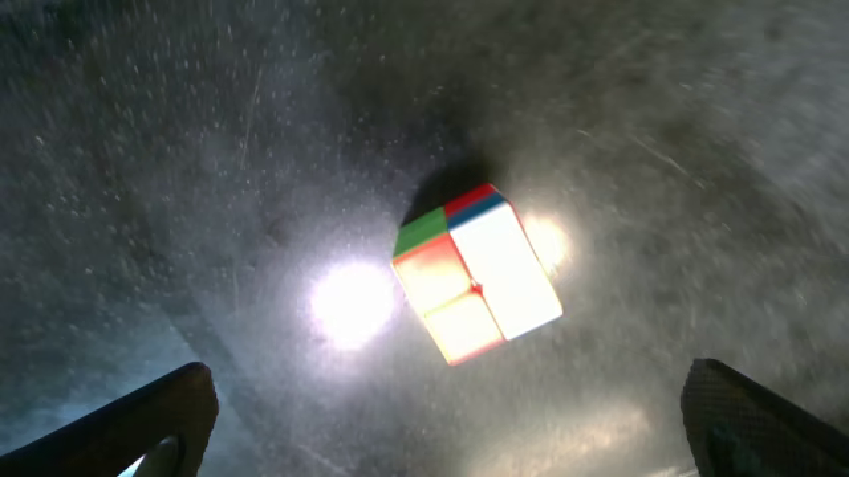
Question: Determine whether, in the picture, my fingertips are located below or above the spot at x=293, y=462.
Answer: Above

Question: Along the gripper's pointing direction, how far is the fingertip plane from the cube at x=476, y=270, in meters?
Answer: About 0.068 meters

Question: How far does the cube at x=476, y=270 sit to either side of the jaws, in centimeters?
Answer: Right by 1.9 centimeters

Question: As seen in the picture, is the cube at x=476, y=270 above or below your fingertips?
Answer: Above

